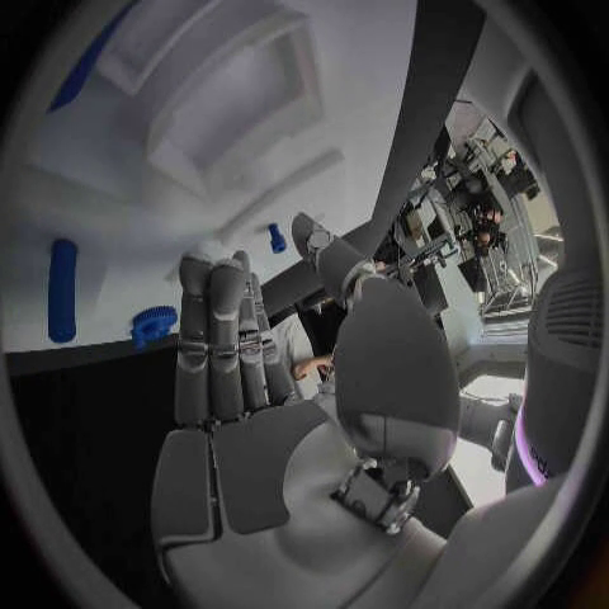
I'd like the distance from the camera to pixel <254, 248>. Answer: 16.2 centimeters
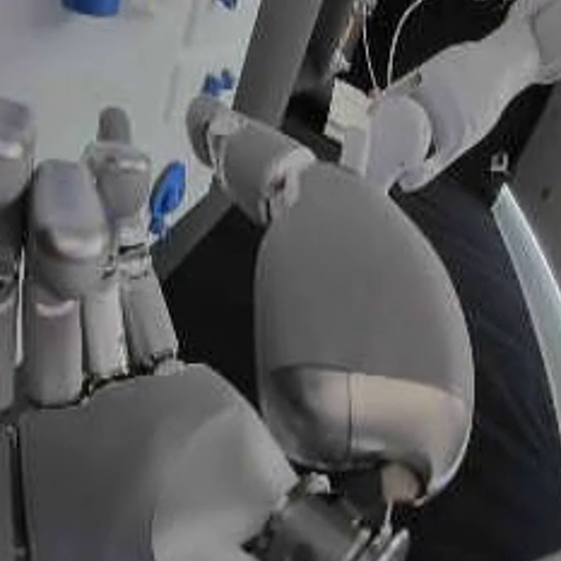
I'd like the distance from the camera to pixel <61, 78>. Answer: 13.7 centimeters
